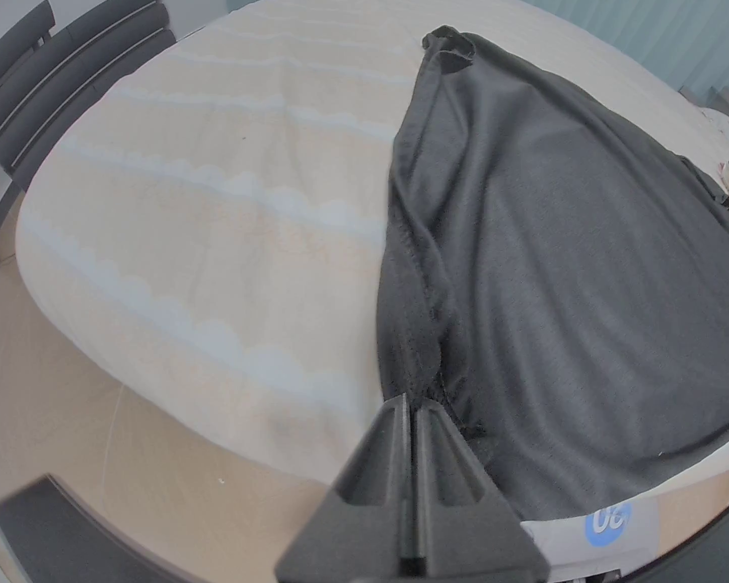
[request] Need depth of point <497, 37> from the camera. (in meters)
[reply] around 0.248m
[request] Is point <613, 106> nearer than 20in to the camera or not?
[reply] yep
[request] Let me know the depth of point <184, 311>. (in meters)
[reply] around 0.112m
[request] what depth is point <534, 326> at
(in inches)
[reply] around 4.1in
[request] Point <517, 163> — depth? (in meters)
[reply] around 0.139m
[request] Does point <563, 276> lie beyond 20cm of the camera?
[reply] nope
